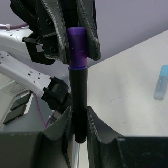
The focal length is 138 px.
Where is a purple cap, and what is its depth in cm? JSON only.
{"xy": [77, 47], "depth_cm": 10.1}
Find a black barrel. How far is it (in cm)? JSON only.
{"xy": [79, 101], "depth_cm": 11.7}
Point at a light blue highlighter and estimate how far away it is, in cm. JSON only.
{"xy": [161, 81], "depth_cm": 38.6}
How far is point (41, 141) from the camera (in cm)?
3.8
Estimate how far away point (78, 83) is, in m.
0.11
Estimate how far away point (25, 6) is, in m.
0.22
